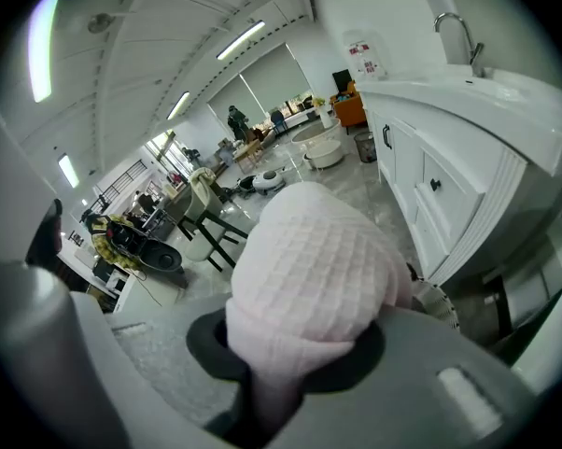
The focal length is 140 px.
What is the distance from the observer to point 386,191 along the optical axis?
977 mm

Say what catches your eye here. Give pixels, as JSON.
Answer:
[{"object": "cloth", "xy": [311, 272]}]

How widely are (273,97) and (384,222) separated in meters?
5.247

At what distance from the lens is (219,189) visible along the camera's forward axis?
8.110 ft

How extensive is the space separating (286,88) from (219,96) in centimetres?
247.8

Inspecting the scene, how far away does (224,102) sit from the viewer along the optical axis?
3.999 m

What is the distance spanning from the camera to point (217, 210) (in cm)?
92.5

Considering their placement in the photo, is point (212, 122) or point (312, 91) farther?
point (212, 122)

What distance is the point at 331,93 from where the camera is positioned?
3.123 metres

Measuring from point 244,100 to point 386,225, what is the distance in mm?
5750

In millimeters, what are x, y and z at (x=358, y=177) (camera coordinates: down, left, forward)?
(-460, -765, 1253)

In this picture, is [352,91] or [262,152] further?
[262,152]

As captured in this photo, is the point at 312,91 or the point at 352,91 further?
the point at 312,91

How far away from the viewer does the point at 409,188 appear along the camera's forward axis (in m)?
0.481

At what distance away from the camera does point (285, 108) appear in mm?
4011

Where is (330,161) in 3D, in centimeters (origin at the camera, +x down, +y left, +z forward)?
(-74.4, -58.5, 151.1)

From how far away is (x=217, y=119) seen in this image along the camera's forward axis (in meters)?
4.453

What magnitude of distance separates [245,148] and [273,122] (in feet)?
7.056
